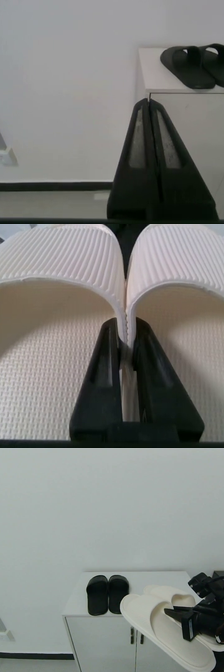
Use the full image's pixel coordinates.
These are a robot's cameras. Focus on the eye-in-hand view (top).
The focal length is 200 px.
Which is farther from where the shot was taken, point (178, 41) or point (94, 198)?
point (94, 198)

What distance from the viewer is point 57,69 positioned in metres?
0.683

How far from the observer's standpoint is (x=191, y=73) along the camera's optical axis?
0.426 metres

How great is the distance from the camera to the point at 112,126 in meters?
0.801

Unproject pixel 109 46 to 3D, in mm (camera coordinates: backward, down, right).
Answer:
(-636, -205, -6)

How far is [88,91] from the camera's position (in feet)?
2.372

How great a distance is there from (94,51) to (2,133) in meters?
0.510

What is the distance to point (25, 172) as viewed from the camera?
97.3 centimetres

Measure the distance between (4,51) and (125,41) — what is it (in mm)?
378

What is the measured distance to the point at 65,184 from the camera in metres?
1.001

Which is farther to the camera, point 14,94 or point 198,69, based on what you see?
point 14,94

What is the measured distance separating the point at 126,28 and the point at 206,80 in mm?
315

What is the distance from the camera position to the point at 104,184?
0.997 meters

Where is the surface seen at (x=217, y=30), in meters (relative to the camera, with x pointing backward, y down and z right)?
(-0.595, -0.254, 0.329)

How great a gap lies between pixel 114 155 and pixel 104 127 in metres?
0.158

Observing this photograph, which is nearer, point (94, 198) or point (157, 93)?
point (157, 93)

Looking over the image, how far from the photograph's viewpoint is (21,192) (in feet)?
3.392
